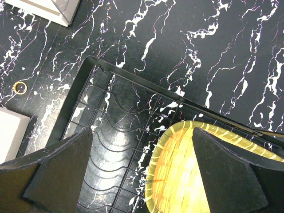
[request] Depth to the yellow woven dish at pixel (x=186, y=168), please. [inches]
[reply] 11.5 inches
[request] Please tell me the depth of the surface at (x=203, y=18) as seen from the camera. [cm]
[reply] 32.8 centimeters
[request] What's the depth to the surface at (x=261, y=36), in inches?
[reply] 13.2 inches
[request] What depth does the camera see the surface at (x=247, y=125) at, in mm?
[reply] 330 millimeters
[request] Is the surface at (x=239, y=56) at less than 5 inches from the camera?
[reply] no
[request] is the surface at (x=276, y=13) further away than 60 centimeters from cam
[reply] no
